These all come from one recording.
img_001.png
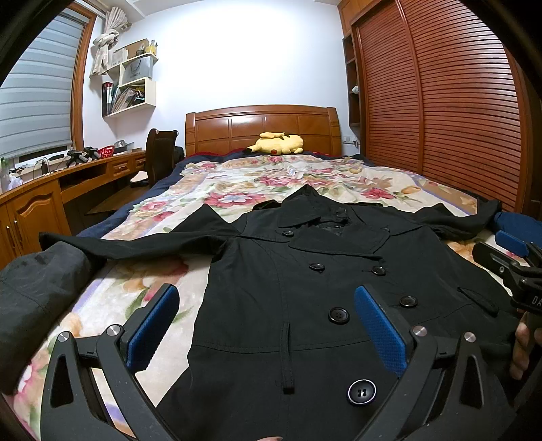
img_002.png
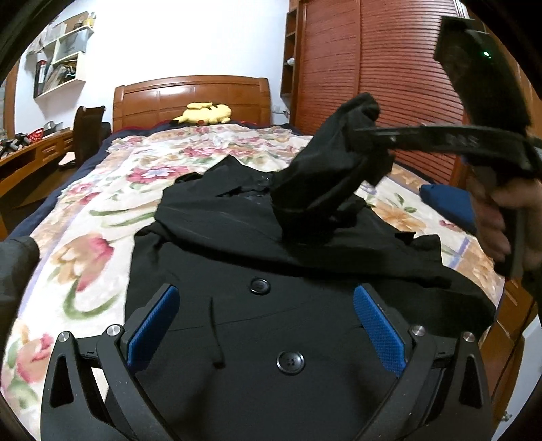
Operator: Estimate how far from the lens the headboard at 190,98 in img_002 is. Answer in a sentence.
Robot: The depth at the headboard at 190,98 in img_002 is 141.8 cm.
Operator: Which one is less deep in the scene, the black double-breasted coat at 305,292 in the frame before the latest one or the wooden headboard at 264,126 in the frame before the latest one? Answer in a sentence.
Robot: Between the black double-breasted coat at 305,292 in the frame before the latest one and the wooden headboard at 264,126 in the frame before the latest one, the one more in the foreground is the black double-breasted coat.
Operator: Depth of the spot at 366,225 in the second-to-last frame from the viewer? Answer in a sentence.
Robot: From where the picture was taken, the spot at 366,225 in the second-to-last frame is about 41.3 cm away.
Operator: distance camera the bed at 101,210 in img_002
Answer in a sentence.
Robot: The bed at 101,210 in img_002 has a depth from the camera of 36.3 cm.
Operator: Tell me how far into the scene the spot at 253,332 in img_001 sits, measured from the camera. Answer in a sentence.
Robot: The distance between the camera and the spot at 253,332 in img_001 comes out to 19.1 cm.
